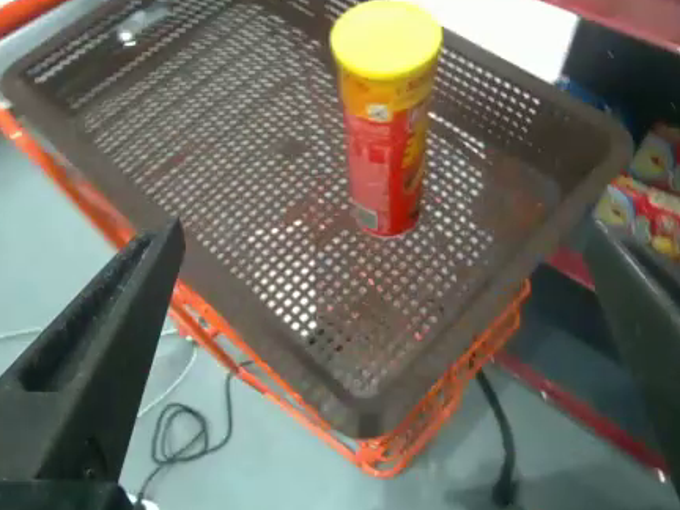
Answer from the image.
Please determine whether the point at column 189, row 98 is closer to the camera than the point at column 403, row 177.
A. No B. Yes
Answer: A
How far is it from the point at column 643, row 276 over to the point at column 312, row 29?
A. 11.7 inches B. 23.4 inches
Answer: B
Is the point at column 221, row 120 nearer to the camera than the point at column 643, row 276, or the other way round?
A. the point at column 643, row 276 B. the point at column 221, row 120
Answer: A
what depth is the point at column 312, row 29 at
A. 49.7 inches B. 24.6 inches C. 202.9 inches D. 100.4 inches
Answer: B
